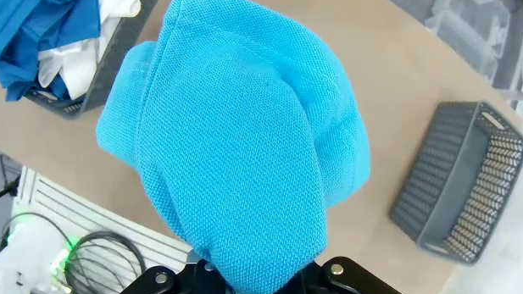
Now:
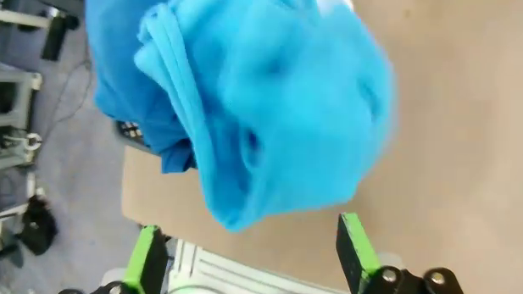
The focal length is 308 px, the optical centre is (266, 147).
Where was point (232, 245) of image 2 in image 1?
[52, 169]
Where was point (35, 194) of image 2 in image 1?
out of view
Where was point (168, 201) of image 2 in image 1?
[14, 128]
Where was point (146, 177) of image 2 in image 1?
[2, 108]
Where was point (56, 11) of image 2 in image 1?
out of view
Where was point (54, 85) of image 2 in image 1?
out of view
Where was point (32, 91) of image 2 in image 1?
out of view
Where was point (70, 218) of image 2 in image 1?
out of view
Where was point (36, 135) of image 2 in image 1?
out of view
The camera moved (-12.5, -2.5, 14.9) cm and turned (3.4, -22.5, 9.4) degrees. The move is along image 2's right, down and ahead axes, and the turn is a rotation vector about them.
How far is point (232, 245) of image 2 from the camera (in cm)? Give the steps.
In image 1: (52, 169)
Lens distortion: too large to triangulate
Estimated depth ≈ 45.1 cm
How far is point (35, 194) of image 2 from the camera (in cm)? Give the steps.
In image 1: out of view, so can't triangulate
Estimated depth ≈ 168.1 cm
